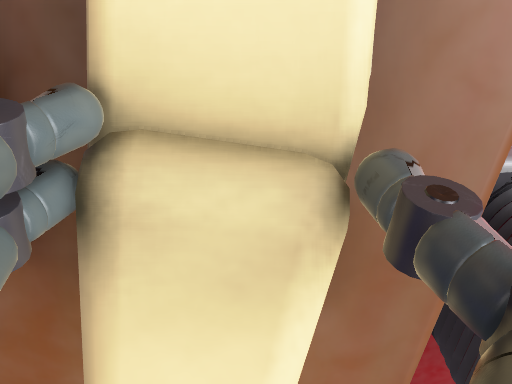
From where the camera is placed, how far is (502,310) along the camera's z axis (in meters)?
0.08

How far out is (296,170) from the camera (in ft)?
0.41

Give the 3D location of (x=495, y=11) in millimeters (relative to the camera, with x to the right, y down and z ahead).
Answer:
(96, -72, 185)

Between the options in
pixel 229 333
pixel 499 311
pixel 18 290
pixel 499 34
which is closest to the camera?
pixel 499 311

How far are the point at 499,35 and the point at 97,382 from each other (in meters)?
0.20

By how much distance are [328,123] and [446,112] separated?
106mm

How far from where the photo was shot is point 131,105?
4.86 inches

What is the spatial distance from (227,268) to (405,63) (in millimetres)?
124

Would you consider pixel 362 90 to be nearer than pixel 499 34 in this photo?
Yes

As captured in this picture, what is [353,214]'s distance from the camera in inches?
9.32

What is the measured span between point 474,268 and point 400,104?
0.13 m

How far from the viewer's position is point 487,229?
9.8 cm

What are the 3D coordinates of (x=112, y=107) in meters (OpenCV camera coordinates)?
(-0.038, -0.023, 0.124)

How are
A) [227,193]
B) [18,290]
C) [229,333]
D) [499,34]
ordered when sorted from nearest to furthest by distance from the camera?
[227,193]
[229,333]
[499,34]
[18,290]

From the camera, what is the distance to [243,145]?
12.7cm

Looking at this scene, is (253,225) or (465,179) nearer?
(253,225)

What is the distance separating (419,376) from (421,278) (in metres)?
1.67

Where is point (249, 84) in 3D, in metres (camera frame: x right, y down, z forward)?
(-0.002, -0.028, 0.121)

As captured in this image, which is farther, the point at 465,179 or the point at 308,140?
the point at 465,179

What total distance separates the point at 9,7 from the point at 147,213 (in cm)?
12.3

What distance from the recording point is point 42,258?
25.1 cm

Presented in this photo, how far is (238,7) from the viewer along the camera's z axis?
0.11 m

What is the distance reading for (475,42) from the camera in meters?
0.19
